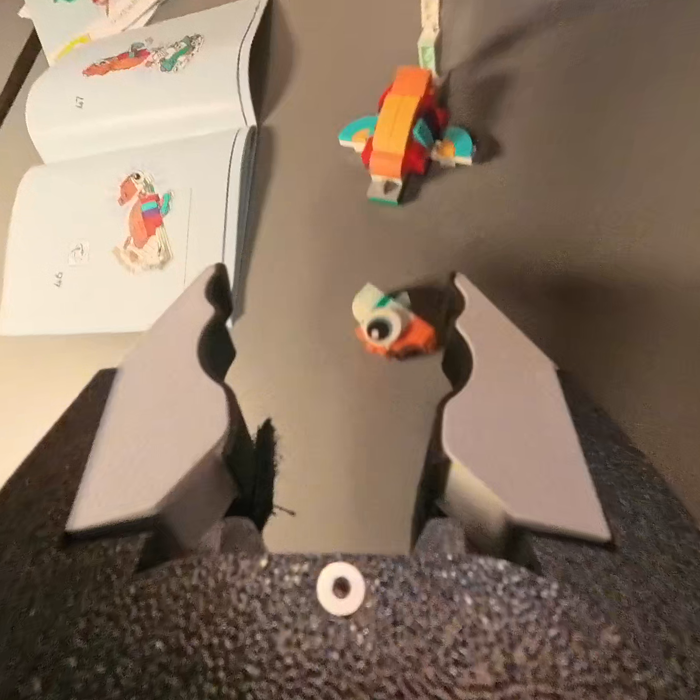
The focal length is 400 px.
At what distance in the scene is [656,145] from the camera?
170 mm

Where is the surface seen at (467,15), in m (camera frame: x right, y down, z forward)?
(0.066, -0.189, 0.208)

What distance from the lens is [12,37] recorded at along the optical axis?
331mm

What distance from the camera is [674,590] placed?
5.8 cm

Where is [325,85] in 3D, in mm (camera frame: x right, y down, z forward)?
(-15, -160, 224)

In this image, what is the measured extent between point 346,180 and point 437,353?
10.6 cm

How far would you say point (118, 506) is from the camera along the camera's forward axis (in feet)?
0.209

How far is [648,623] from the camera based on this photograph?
5.5 cm

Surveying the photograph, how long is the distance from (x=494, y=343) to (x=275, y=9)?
0.290 metres

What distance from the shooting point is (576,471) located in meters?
0.072

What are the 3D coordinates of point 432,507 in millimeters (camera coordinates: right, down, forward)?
(32, 60, 163)

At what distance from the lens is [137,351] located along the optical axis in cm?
9.3

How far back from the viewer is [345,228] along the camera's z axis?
0.201 metres

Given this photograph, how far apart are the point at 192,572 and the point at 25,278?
0.281 m

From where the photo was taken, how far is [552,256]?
172 mm

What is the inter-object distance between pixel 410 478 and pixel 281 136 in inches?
7.84

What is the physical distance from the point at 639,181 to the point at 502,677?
0.196 meters
